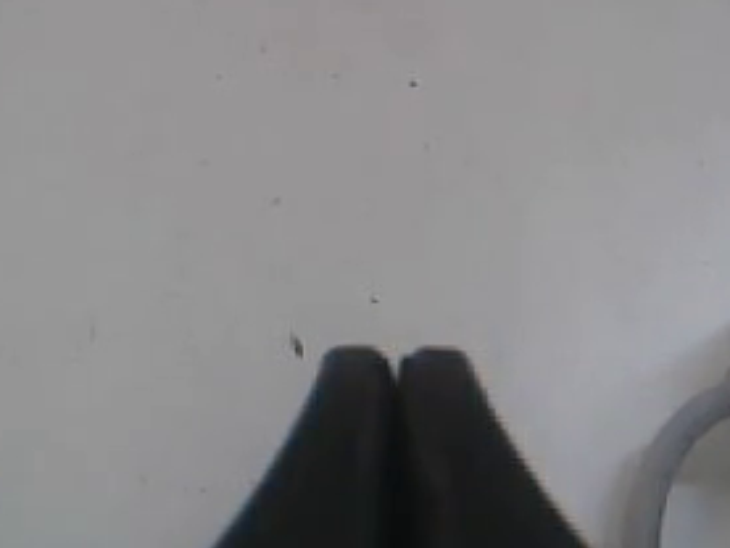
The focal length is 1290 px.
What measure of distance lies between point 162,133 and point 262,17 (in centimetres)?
4.5

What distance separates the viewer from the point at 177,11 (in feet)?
0.924

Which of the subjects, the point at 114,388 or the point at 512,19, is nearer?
the point at 114,388

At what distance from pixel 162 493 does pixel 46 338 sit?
0.033 m

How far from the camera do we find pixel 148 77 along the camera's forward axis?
268 mm

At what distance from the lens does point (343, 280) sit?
256 mm

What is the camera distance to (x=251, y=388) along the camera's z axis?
0.236m

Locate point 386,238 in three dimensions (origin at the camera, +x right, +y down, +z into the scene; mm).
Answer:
(4, -7, 265)

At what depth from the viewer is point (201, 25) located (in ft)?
0.926

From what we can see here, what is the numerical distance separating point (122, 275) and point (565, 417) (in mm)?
89

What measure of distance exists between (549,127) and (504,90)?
1.4 centimetres

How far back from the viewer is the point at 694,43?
13.44 inches

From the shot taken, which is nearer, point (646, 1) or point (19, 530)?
point (19, 530)

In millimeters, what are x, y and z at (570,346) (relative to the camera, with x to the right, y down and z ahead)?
(41, 14, 264)

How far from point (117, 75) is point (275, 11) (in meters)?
0.045

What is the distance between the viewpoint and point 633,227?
0.959 feet

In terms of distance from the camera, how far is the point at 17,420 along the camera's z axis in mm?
218

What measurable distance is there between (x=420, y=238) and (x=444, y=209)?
1.0cm

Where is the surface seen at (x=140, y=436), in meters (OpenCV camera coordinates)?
(-0.038, 0.027, 0.224)

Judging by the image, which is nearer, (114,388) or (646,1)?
(114,388)

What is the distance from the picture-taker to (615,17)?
33.7 centimetres
